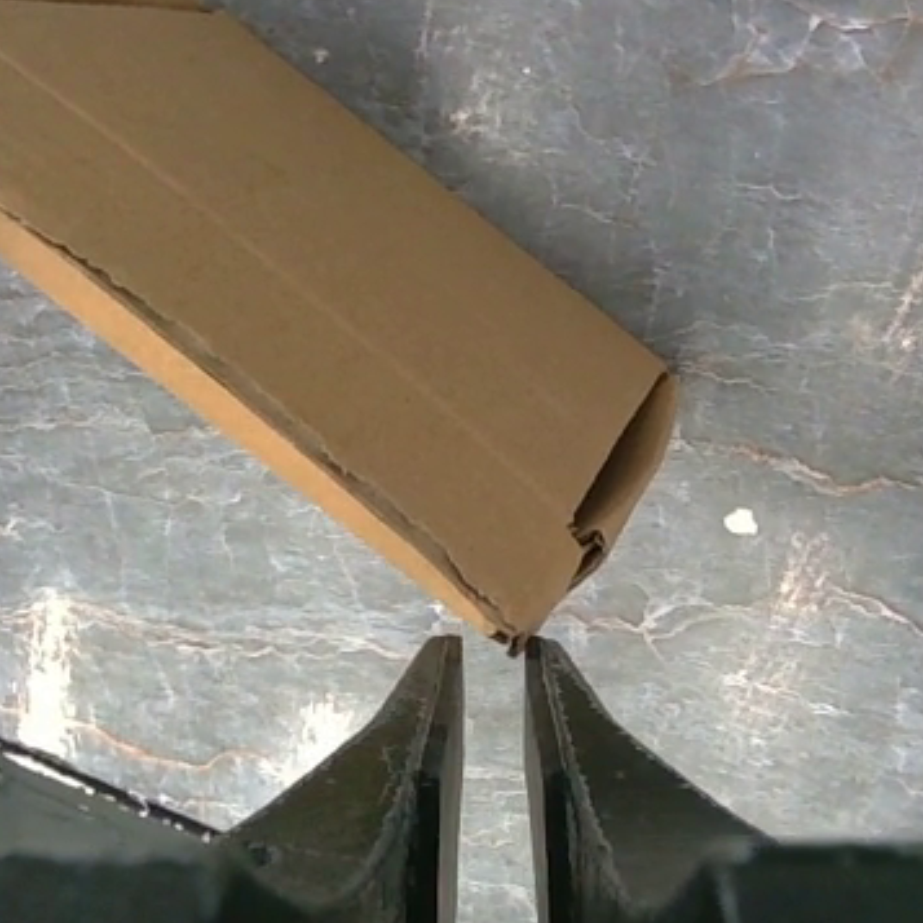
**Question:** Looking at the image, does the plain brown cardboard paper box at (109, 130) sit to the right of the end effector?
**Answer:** No.

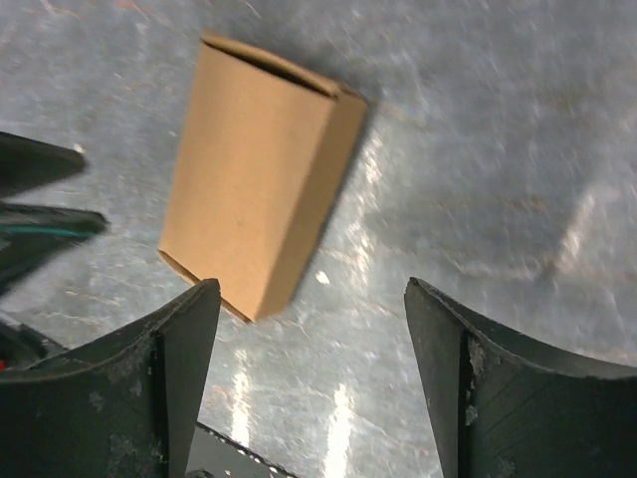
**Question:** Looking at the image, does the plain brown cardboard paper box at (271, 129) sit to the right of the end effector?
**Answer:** No.

